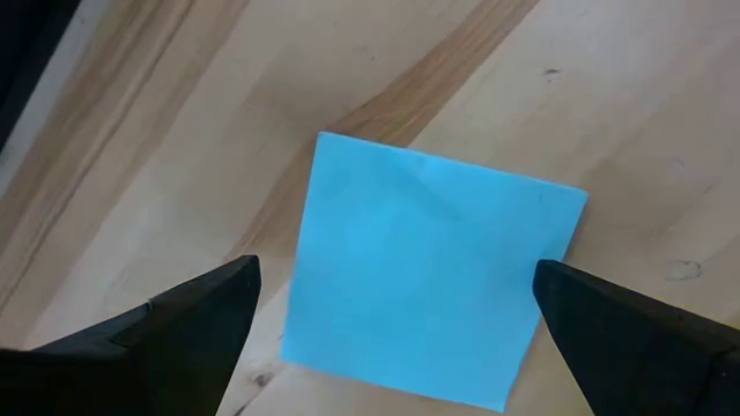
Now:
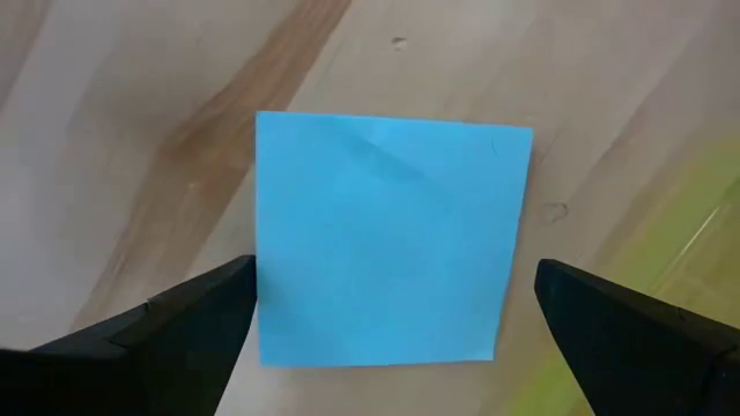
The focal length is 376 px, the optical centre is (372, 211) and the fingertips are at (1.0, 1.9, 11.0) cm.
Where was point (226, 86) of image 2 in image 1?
[376, 96]
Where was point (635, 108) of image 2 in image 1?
out of view
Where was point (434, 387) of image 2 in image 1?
out of view
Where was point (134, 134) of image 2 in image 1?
[287, 128]
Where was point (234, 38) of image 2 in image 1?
[392, 52]
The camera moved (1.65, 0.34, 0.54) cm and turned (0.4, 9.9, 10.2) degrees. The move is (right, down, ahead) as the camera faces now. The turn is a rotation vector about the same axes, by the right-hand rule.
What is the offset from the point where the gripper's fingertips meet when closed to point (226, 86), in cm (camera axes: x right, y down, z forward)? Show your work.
Match in image 1: (376, 96)
Lens distortion: small
Corrected for the turn = (376, 96) rotated by (-0.4, -9.9, -10.2) degrees = (290, 104)
Parallax in x = 290 − 226 = 64 px
Pixels from centre = 290 − 372 = -82 px
Depth = (focal length × move right − pixels from centre × move ahead) ÷ parallax = (376 × 1.65 − (-82) × 0.54) ÷ 64 = (620.4 − (-44.28)) ÷ 64 = 664.68 ÷ 64 = 10.4 cm
Right of the camera = (x − centre x) × depth ÷ focal length = (226 − 372) × 10.4 ÷ 376 = -4.0 cm
Down from the camera = (y − centre y) × depth ÷ focal length = (86 − 211) × 10.4 ÷ 376 = -3.5 cm
Offset = (right, down, depth) − fingertips = (-4.0, -3.5, 10.4) − (1.0, 1.9, 11.0) = (-5.0, -5.4, -0.6) cm
Would closing now pinch that exact spot? no
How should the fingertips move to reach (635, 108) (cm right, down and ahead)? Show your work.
Match in image 1: out of view, so can't triangulate
Depth ≈ 11.7 cm
Right of the camera ≈ 8.3 cm
Down from the camera ≈ -3.3 cm
Offset = (right, down, depth) − fingertips = (8.3, -3.3, 11.7) − (1.0, 1.9, 11.0) = (7.3, -5.2, 0.7) cm
Would closing now pinch that exact spot? no
